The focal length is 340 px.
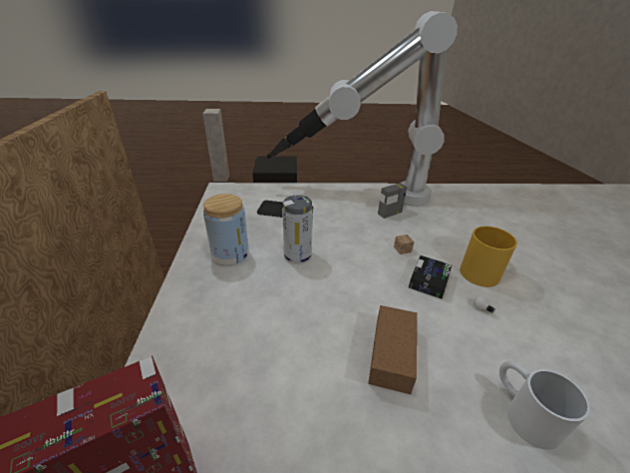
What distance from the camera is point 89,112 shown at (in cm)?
83.3

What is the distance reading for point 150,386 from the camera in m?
0.306

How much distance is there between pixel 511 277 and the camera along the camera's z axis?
73.4cm

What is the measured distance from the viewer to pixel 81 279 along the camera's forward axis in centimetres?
79.8

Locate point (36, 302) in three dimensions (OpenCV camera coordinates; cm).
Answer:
(-54.3, 12.9, 66.1)

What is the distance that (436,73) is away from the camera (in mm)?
792

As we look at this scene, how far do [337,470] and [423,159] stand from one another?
0.747 metres

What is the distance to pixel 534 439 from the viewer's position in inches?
17.73

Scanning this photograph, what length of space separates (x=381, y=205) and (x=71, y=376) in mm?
841

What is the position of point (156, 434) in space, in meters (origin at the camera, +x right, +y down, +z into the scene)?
(-0.143, 0.178, 0.305)

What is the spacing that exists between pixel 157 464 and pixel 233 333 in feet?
0.886

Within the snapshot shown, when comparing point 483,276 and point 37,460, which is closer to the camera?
point 37,460

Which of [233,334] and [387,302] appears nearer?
[233,334]

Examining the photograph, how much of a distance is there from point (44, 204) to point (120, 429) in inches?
23.71

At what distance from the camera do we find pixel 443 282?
0.675 meters

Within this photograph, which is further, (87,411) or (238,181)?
(238,181)

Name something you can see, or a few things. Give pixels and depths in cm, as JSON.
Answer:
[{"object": "jar", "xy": [297, 228], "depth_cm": 69.5}, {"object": "box", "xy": [392, 200], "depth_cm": 89.4}, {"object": "mug", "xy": [486, 258], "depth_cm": 67.2}]

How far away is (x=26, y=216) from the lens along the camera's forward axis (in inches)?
25.12
